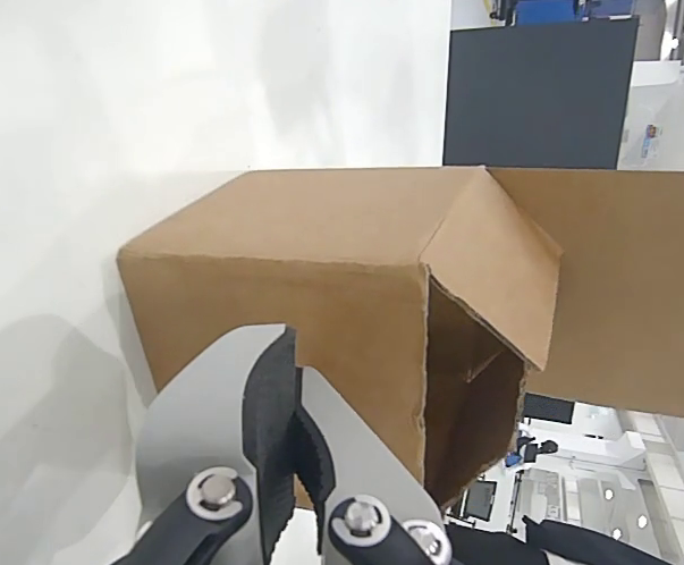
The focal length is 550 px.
Between the spot at (x=395, y=106) and the spot at (x=154, y=162), the one lying at greater depth is the spot at (x=395, y=106).
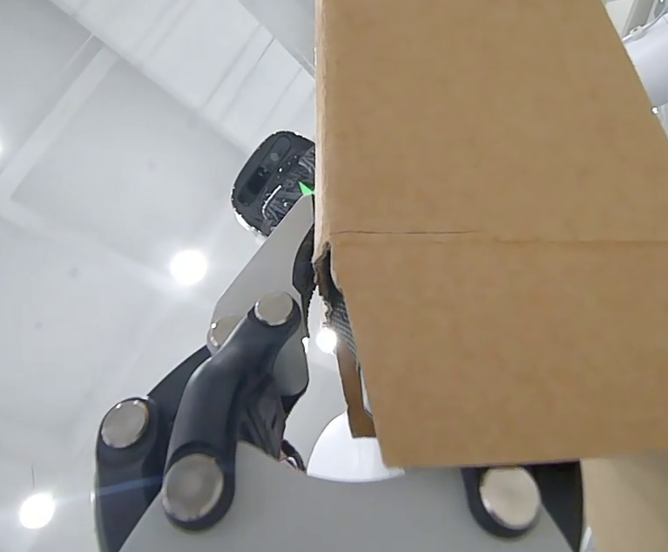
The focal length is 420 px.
Between the spot at (x=300, y=14) and the spot at (x=425, y=261), the one lying at greater depth is the spot at (x=300, y=14).
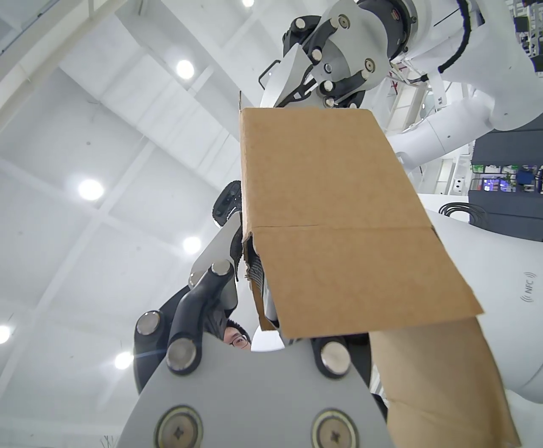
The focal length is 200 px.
Between the spot at (x=69, y=320) and the spot at (x=113, y=7), the one lying at greater depth is the spot at (x=69, y=320).
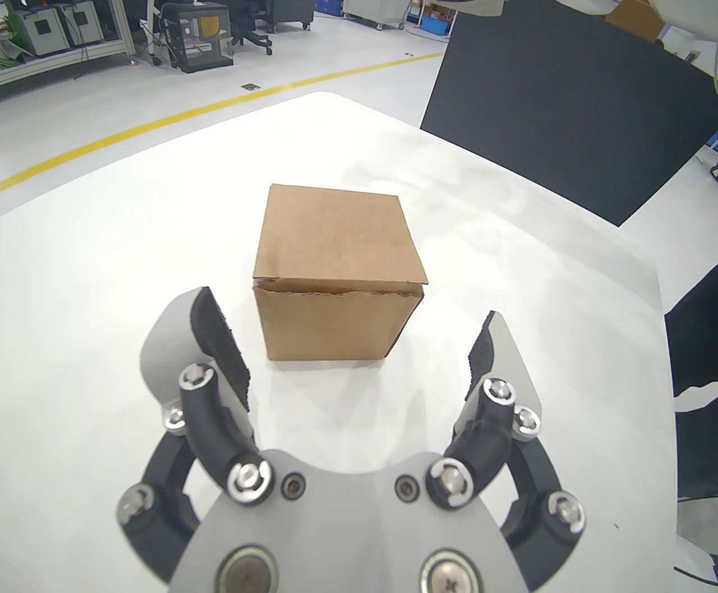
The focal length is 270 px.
Between the spot at (x=254, y=382) and the spot at (x=134, y=65), the one lying at greater depth is the spot at (x=134, y=65).
